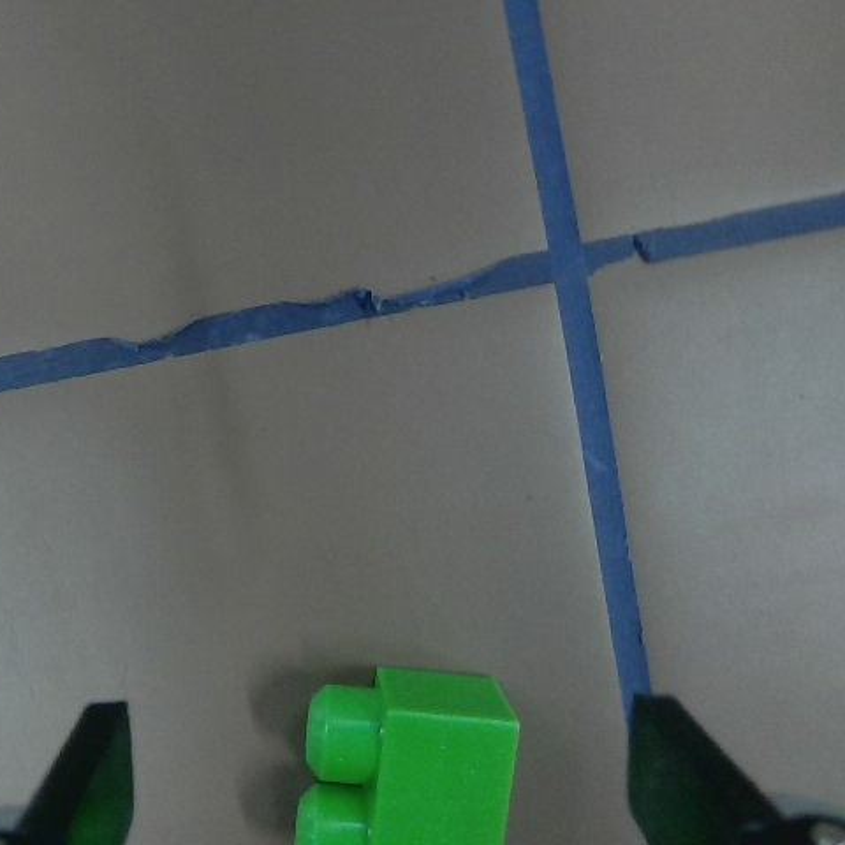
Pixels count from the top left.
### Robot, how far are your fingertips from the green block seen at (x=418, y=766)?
Close to 79 mm.

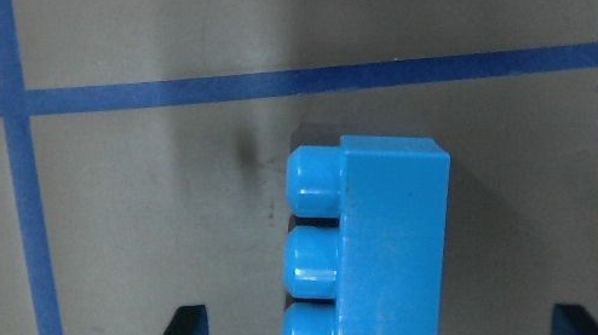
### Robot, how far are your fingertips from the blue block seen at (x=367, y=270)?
Close to 36 mm.

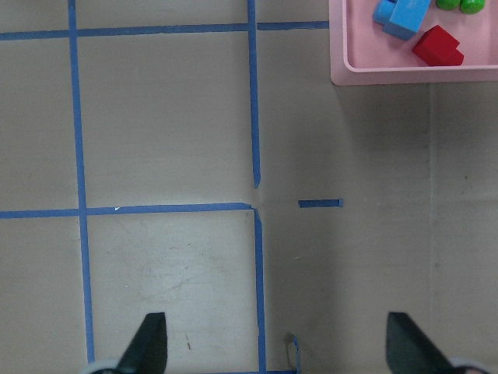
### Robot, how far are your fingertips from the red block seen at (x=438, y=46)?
Close to 435 mm.

